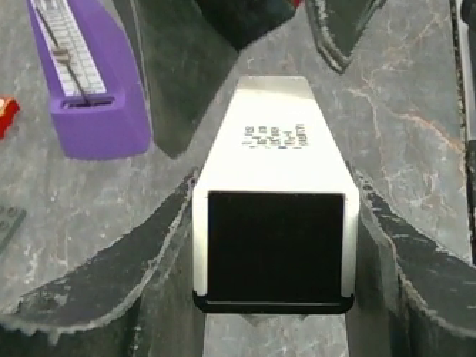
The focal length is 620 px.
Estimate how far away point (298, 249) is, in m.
0.11
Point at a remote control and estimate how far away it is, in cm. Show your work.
Position in the image: (275, 189)
Edge pixels: (194, 194), (358, 194)
Size in the image = 358 - 194 = 164 px
Actual size ≈ 2.9 cm
Distance = focal length · actual size / size in the image = 620 · 2.9 / 164 = 11.0 cm
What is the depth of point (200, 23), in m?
0.29
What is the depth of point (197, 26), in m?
0.29
